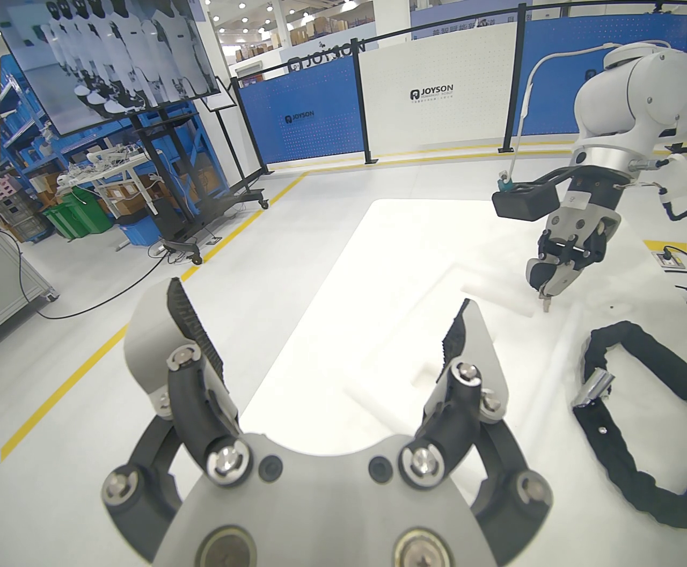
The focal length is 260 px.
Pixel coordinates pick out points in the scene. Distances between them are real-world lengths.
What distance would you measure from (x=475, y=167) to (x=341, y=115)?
154.1 centimetres

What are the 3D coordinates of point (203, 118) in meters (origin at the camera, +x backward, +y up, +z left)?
(-2.666, 1.823, 1.331)

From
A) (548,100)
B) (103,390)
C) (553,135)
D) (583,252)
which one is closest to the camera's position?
(583,252)

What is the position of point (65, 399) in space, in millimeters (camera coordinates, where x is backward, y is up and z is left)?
(-1155, -543, 1284)

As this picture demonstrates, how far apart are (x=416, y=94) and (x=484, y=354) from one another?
10.291ft

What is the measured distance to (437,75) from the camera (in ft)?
7.456

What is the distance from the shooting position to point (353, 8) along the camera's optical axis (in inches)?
107.00

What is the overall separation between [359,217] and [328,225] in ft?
0.823

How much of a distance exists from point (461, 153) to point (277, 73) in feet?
7.369

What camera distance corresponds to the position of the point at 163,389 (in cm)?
8.2

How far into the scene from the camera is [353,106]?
2688 mm

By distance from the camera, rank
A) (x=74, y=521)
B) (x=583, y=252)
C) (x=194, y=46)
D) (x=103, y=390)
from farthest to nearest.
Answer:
(x=194, y=46) → (x=103, y=390) → (x=74, y=521) → (x=583, y=252)

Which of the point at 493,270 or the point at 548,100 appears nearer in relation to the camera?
the point at 493,270

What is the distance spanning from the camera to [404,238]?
0.589 meters

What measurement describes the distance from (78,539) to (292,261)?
5.019ft

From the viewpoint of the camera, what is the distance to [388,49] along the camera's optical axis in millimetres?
2262

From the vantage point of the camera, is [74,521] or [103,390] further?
[103,390]

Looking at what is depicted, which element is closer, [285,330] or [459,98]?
[285,330]

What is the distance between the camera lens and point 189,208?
7.972 ft

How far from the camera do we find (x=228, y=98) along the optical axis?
8.060 feet

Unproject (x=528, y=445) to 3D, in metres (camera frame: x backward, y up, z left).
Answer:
(-0.255, -0.165, -0.212)

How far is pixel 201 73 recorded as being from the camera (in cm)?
192.8

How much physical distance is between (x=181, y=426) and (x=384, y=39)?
3558 millimetres
